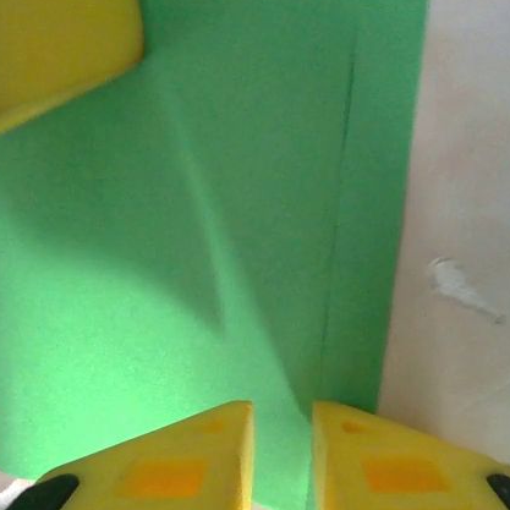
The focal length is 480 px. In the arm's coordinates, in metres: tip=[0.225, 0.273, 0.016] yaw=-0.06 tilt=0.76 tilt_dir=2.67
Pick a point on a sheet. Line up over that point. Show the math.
Sheet: at (195, 226)
Where the gripper would land: (299, 415)
Gap right in the picture ≈ -0.023 m
Gap up in the picture ≈ 0.037 m
Picture right, in the arm's axes = (cos(yaw), sin(yaw)) = (cos(-0.06), sin(-0.06)) = (0.998, -0.060)
Picture up, in the arm's axes = (-sin(yaw), cos(yaw)) = (0.060, 0.998)
Move = gap right * picture right + gap up * picture up = -0.023 * (0.998, -0.060) + 0.037 * (0.060, 0.998) = (-0.021, 0.038) m
New position = tip + move = (0.225, 0.273) + (-0.021, 0.038) = (0.204, 0.311) m
Length of the move = sqrt((-0.021)^2 + 0.038^2) = 0.043 m
Lined up before moving (within 0.02 m)? 0.043 >= 0.02, so no
